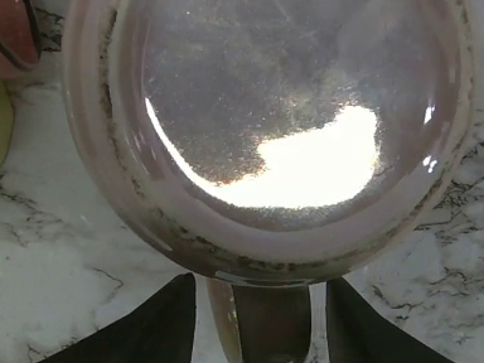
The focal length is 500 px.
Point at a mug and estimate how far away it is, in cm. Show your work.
Position in the image: (269, 72)
Endpoints: (77, 148), (463, 148)
Size in pixels = 463 - 77 = 386 px
Real size: about 7.7 cm
Distance = focal length * real size / size in pixels = 500 * 7.7 / 386 = 10.0 cm
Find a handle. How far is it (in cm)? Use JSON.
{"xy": [262, 322], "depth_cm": 11.9}
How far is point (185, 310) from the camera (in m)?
0.13
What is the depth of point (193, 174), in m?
0.10
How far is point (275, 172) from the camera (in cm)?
9.6
